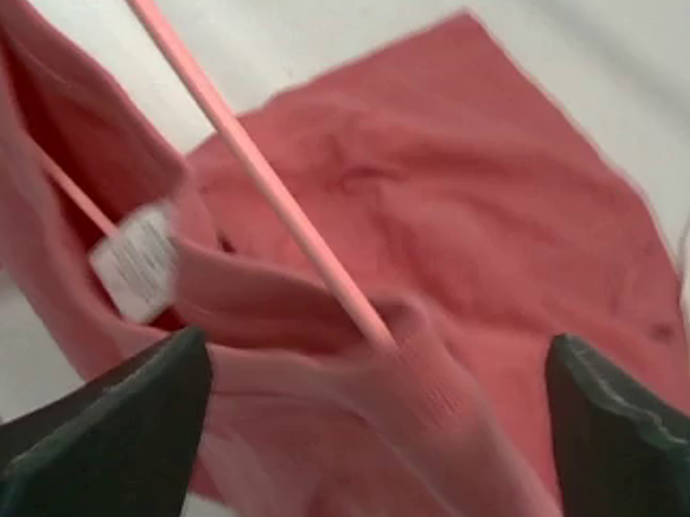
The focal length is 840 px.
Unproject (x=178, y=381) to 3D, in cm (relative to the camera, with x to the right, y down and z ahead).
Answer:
(-2.6, 1.9, 13.4)

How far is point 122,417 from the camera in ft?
0.358

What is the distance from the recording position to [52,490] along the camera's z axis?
8.8 cm

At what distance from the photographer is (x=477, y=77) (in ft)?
1.897

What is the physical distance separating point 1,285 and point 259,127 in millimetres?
180

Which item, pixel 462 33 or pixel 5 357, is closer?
pixel 5 357

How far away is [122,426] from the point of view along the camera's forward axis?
0.109m

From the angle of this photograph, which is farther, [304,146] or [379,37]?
[379,37]

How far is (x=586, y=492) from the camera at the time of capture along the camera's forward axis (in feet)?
0.380

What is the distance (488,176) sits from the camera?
1.725 feet

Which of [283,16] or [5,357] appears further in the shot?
[283,16]

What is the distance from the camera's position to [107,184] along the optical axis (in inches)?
9.84

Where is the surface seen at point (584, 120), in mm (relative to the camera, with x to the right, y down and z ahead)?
(165, -95, 565)

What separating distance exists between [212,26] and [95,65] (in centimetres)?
40.9

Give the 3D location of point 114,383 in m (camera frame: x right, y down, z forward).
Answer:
(-0.032, 0.017, 0.118)

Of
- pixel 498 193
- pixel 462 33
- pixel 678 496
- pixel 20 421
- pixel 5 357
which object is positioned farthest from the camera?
pixel 462 33

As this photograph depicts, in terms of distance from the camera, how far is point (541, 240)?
49.9cm

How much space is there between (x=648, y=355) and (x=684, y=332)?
44mm

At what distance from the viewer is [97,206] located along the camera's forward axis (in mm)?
252

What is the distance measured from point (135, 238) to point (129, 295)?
18 millimetres

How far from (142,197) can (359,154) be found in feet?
0.966

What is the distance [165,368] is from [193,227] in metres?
0.098

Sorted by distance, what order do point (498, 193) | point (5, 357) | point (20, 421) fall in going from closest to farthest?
point (20, 421) → point (5, 357) → point (498, 193)
